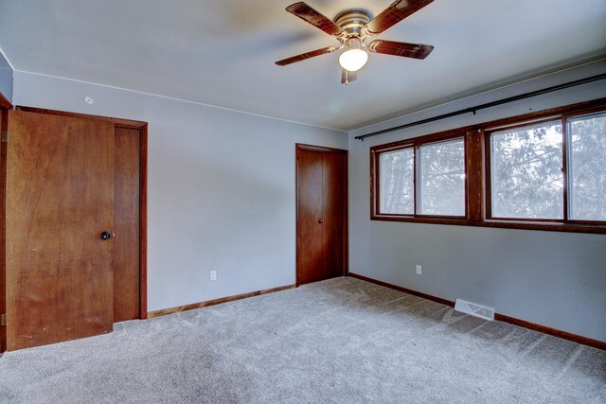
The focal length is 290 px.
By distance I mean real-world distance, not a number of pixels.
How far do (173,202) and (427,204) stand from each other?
311 cm

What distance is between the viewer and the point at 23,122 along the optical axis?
2.42 metres

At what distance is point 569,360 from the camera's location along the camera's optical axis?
2.21 meters

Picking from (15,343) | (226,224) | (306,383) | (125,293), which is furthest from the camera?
(226,224)

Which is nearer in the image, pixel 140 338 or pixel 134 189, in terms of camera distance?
pixel 140 338

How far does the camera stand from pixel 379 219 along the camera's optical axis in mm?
4266

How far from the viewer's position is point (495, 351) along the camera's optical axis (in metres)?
2.37

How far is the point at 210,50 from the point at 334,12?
101cm

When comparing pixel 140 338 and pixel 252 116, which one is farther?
pixel 252 116

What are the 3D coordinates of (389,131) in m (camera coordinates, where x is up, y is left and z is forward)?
(1.00, -1.24, 4.09)

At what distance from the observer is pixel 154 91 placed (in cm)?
301

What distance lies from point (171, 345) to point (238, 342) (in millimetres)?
562

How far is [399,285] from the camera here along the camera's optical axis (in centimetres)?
399

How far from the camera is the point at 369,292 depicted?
3906mm

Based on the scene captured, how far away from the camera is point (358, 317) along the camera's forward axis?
3.07m

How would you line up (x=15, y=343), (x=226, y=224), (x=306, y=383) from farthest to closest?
(x=226, y=224)
(x=15, y=343)
(x=306, y=383)

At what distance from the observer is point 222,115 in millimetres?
3566

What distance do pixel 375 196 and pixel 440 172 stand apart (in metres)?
1.03

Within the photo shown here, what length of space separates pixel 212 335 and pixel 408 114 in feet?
11.5

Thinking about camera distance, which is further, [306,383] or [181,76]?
[181,76]

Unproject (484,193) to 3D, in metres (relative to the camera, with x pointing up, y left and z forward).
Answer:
(0.09, -1.98, 3.12)

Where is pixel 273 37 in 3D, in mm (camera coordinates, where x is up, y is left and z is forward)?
(1163, 211, 2021)

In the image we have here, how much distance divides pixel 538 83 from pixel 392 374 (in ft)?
9.56
